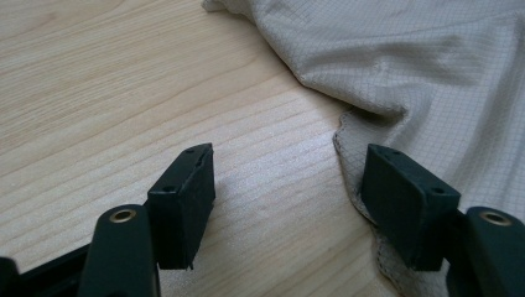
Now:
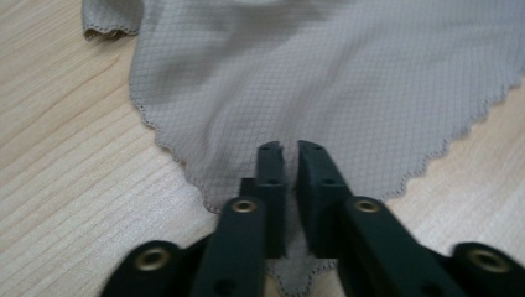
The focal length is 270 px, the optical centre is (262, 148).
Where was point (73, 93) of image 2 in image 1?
[209, 81]
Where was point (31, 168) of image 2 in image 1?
[161, 142]
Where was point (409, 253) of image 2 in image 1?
on the gripper
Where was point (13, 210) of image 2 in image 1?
[139, 179]
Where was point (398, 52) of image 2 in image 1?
out of view
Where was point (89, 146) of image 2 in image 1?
[220, 134]
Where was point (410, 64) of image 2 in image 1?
out of view
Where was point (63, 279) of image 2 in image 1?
hidden
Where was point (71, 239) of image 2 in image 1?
hidden
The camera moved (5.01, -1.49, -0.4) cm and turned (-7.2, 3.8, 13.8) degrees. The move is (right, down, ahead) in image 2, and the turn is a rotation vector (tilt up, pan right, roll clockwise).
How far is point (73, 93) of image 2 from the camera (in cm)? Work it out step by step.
In image 1: (209, 81)
Lens distortion: small
With the camera's turn undone = (209, 81) rotated by (7.2, -3.8, -13.8) degrees = (168, 60)
Shift in x = 168 - 73 = 95 px
Pixels from centre = 168 - 262 = -94 px
Depth = (focal length * move right - pixels from centre * move ahead) / shift = (270 * 5.01 - (-94) * (-0.4)) / 95 = (1352.7 - 37.6) / 95 = 1315.1 / 95 = 13.8 cm
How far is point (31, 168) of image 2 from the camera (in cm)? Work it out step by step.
In image 1: (161, 142)
Lens distortion: small
With the camera's turn undone = (161, 142) rotated by (7.2, -3.8, -13.8) degrees = (137, 135)
Shift in x = 137 - 31 = 106 px
Pixels from centre = 137 - 262 = -125 px
Depth = (focal length * move right - pixels from centre * move ahead) / shift = (270 * 5.01 - (-125) * (-0.4)) / 106 = (1352.7 - 50) / 106 = 1302.7 / 106 = 12.3 cm
